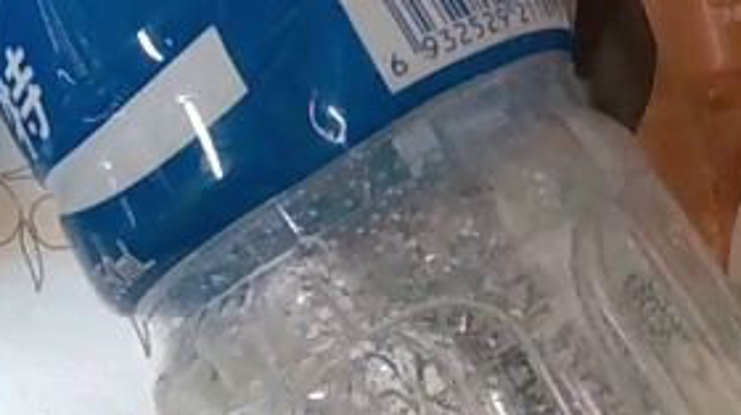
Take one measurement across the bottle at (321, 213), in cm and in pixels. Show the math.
Physical size: about 5.0 cm
Edges: (148, 320), (567, 62)
Size in the image = sqrt((567 - 148)^2 + (320 - 62)^2) = 492 px
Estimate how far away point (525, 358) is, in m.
0.093
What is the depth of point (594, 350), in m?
0.094
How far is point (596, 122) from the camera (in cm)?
11.1
